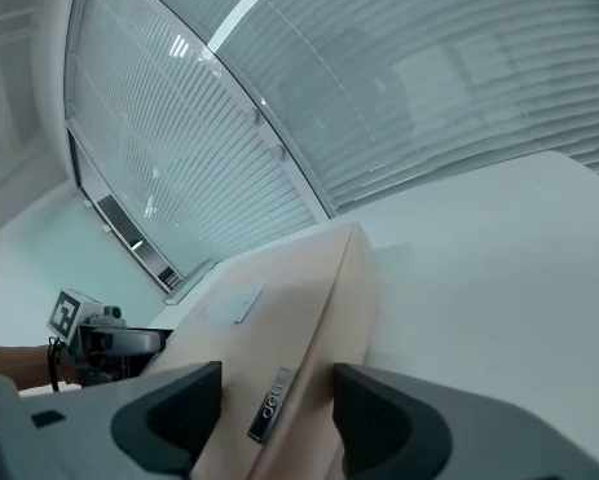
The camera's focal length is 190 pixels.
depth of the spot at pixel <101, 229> 139.9 cm.
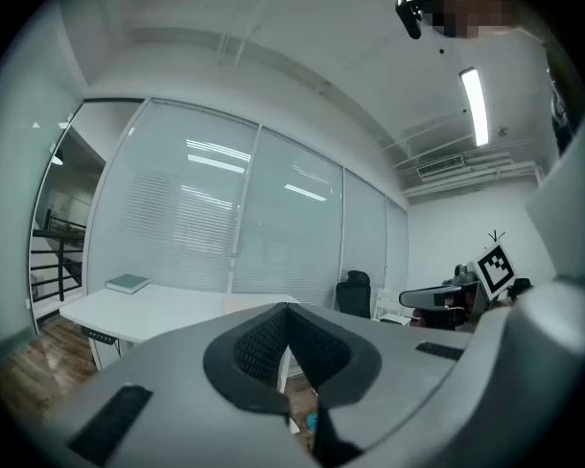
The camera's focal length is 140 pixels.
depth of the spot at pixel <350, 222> 165.3 cm.
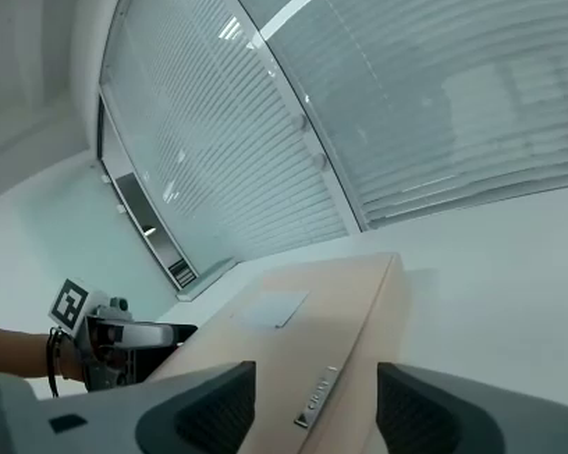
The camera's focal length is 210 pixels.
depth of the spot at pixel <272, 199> 62.8 cm.
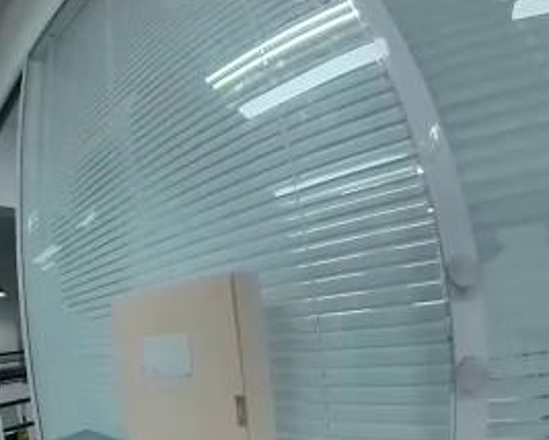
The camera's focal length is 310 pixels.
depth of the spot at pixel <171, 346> 35.7 cm.
